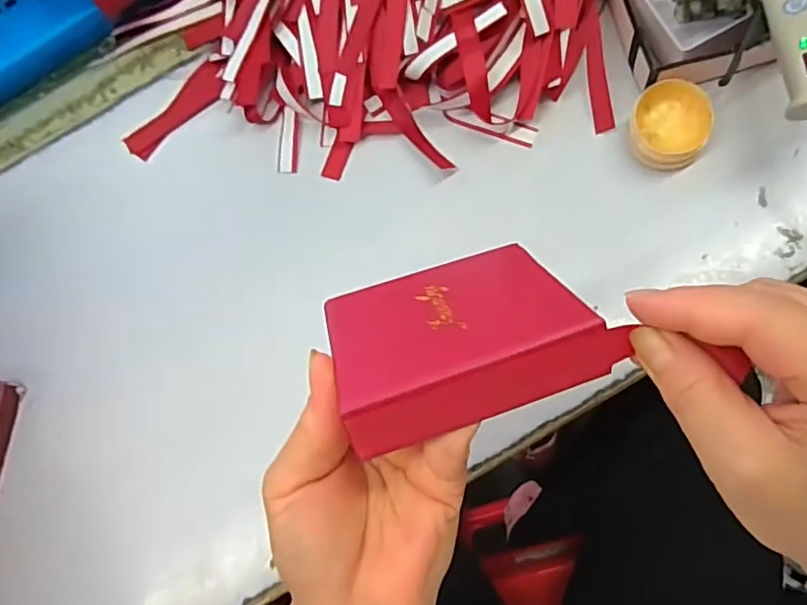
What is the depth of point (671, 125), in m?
0.391
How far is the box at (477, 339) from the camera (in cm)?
21.9
